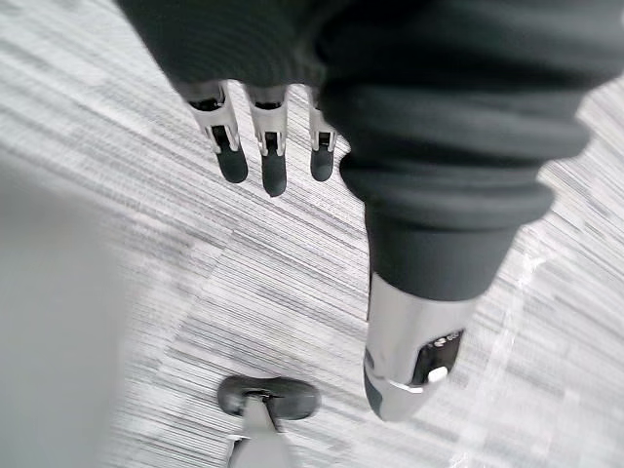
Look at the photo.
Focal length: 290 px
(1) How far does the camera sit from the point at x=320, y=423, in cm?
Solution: It's about 56.2 cm away.
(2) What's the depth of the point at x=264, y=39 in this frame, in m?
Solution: I'd say 0.063 m.
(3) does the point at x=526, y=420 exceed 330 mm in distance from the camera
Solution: yep
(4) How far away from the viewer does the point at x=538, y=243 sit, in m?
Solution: Roughly 0.760 m.
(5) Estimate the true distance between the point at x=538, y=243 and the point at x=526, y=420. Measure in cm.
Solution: roughly 43.7 cm
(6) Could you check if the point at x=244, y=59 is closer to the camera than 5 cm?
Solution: nope
